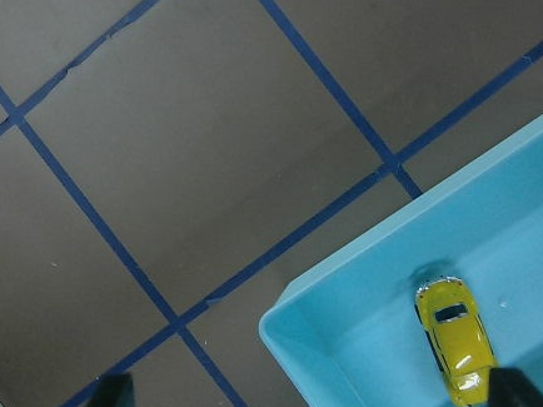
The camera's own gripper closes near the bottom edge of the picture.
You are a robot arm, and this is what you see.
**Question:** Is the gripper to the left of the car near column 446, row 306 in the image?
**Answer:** yes

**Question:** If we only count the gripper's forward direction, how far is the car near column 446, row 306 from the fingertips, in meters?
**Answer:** 0.30 m or so.

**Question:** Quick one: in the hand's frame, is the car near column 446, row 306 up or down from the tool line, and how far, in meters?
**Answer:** It's 0.08 m down in the gripper's frame.

